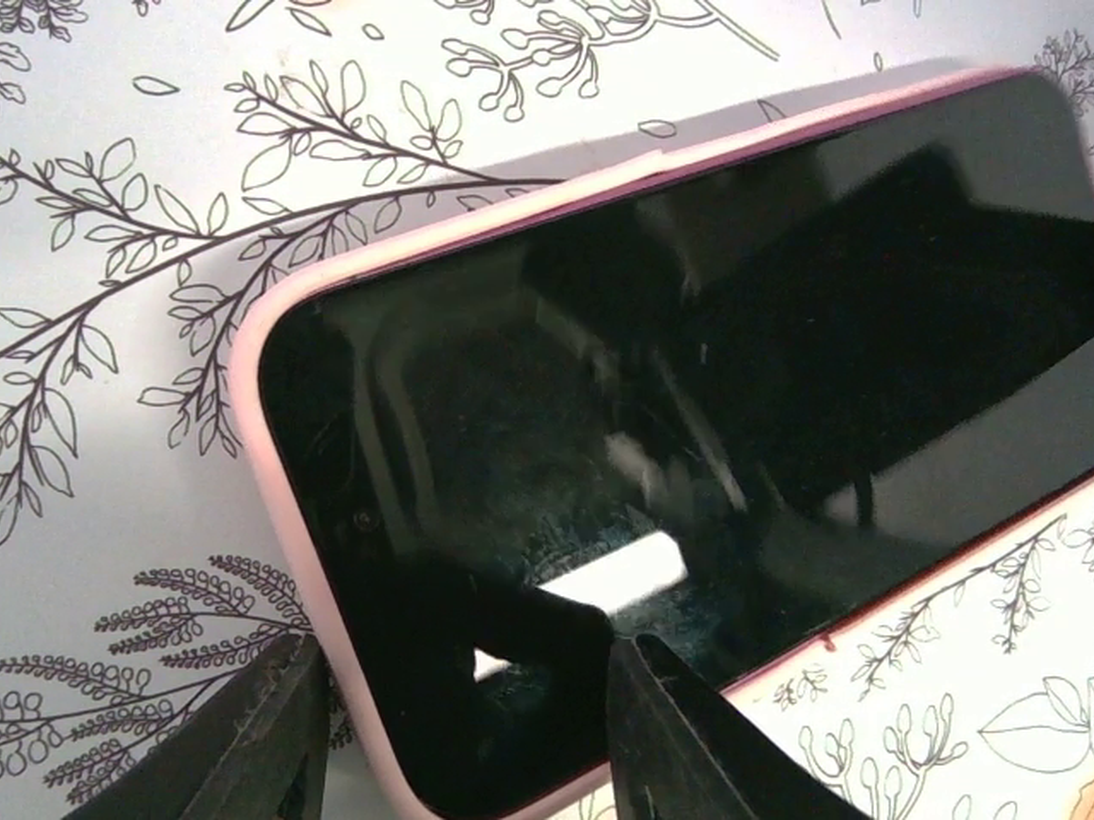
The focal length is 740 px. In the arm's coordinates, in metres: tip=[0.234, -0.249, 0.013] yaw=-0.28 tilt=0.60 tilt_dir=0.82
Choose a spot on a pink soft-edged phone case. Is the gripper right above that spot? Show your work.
Pink soft-edged phone case: pixel (652, 169)
Where the gripper would land: (470, 675)
Offset right in the image: about 0.029 m
Offset up in the image: about 0.071 m
Image right, in the arm's axes = (cos(yaw), sin(yaw)) = (cos(-0.28), sin(-0.28)) = (0.961, -0.276)
Image up, in the arm's axes = (-sin(yaw), cos(yaw)) = (0.276, 0.961)
Move = offset right * image right + offset up * image up = 0.029 * (0.961, -0.276) + 0.071 * (0.276, 0.961) = (0.047, 0.060) m
Goal = tip + move = (0.234, -0.249) + (0.047, 0.060) = (0.281, -0.189) m
Distance to move = sqrt(0.047^2 + 0.060^2) = 0.076 m
Lined up (within 0.02 m)? 0.076 >= 0.02, so no
